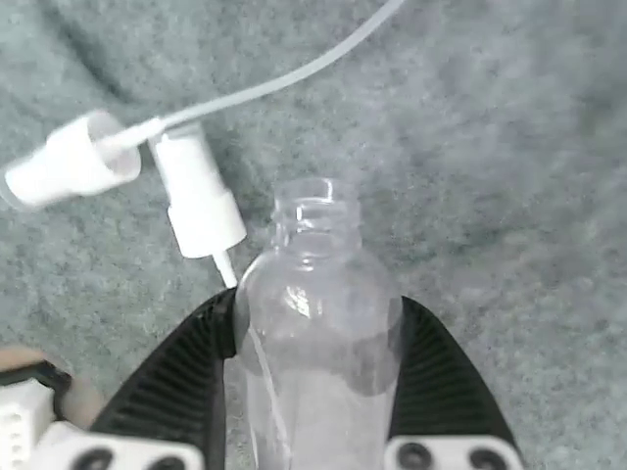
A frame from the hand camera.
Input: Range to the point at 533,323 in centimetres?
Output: 19.2 cm or so.
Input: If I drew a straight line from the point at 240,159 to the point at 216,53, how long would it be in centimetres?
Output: The distance is about 3.6 cm.
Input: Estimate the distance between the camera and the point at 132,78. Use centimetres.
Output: It's about 15.3 cm away.
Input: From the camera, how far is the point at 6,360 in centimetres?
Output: Estimated at 18.9 cm.
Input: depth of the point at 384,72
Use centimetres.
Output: Somewhere near 15.5 cm.
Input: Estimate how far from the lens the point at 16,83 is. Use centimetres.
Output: I'd estimate 15.3 cm.
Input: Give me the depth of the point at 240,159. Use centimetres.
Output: Around 16.3 cm.
